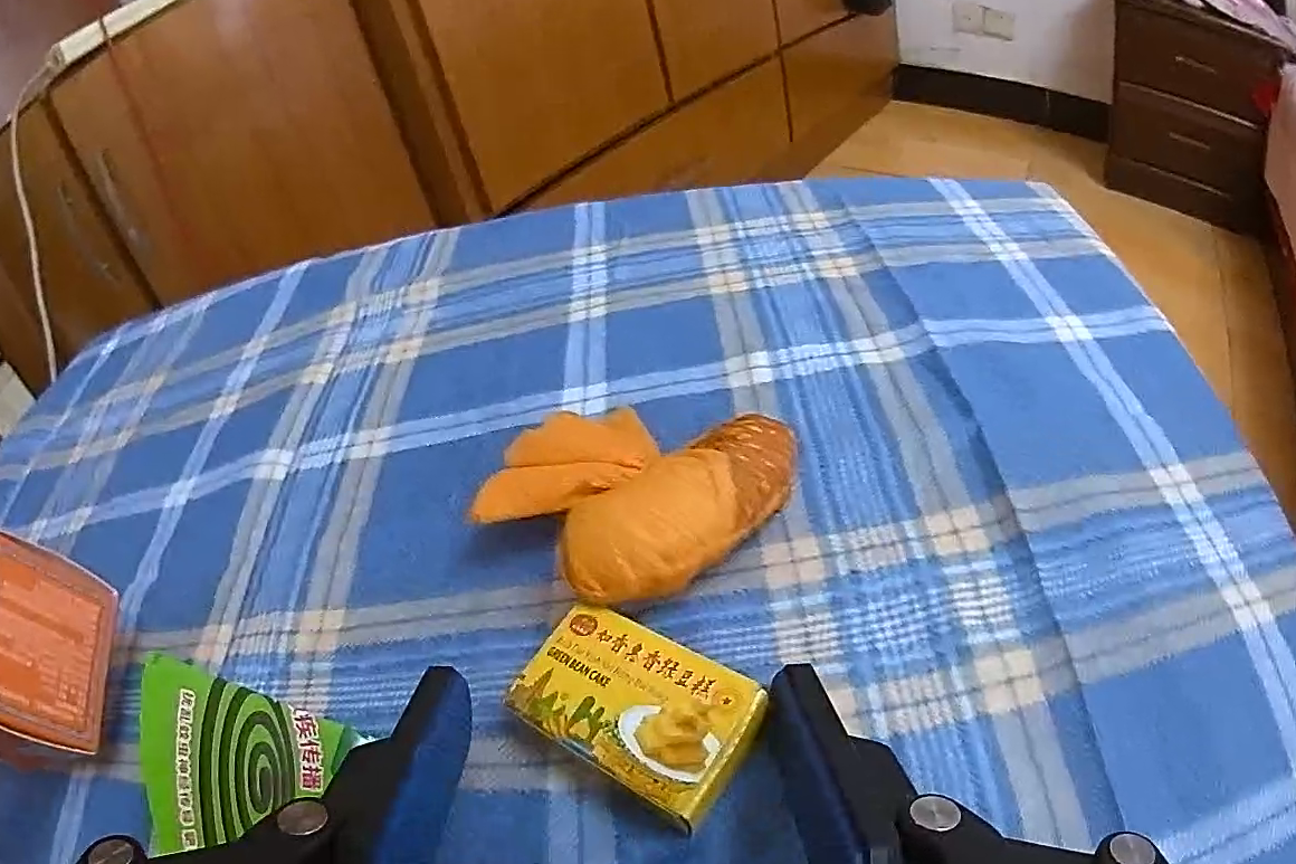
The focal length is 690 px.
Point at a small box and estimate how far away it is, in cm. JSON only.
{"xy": [663, 720], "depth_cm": 11.2}
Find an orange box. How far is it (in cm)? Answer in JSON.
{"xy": [36, 619], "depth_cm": 12.3}
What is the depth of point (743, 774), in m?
0.119
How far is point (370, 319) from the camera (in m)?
0.257
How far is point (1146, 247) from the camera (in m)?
1.067
